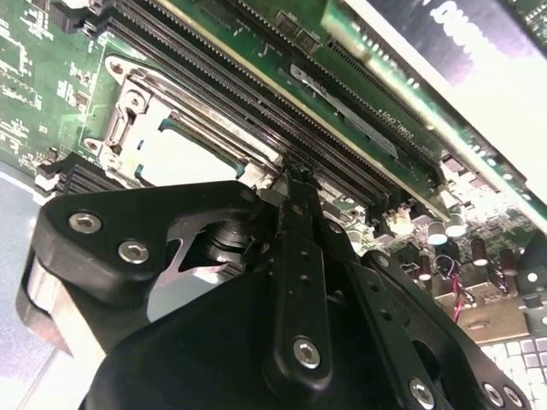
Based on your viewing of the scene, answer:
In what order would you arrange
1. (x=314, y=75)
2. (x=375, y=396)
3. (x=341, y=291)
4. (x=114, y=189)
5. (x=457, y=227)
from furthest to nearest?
(x=114, y=189) → (x=457, y=227) → (x=314, y=75) → (x=341, y=291) → (x=375, y=396)

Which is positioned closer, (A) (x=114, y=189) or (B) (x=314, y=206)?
(B) (x=314, y=206)

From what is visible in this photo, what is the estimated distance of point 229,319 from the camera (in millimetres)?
70

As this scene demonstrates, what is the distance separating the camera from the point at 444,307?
18.7 centimetres

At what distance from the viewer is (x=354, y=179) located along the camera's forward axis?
15.4cm

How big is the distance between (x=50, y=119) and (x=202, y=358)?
164 mm

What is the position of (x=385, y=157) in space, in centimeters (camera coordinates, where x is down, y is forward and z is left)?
(-1.5, 10.9, -3.7)

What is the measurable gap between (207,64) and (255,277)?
0.08 meters

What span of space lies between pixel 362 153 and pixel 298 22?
0.05 meters

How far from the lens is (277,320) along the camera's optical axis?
0.07 meters

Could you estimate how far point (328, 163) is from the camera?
0.15 m

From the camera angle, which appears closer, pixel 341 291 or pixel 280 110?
pixel 341 291

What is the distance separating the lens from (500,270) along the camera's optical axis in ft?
0.56

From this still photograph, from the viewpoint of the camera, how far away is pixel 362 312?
0.264 feet

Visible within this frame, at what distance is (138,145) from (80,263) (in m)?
0.10

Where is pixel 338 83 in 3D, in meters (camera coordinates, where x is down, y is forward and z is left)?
(-0.044, 0.123, -0.024)

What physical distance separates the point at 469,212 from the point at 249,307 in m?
0.12

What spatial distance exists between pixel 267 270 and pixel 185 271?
0.03 metres

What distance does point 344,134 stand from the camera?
9.9 cm

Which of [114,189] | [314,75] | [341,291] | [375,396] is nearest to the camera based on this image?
[375,396]

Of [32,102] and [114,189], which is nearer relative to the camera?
[32,102]

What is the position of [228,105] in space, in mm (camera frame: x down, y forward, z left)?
(-40, 137, 18)

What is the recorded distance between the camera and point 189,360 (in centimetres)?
5.9
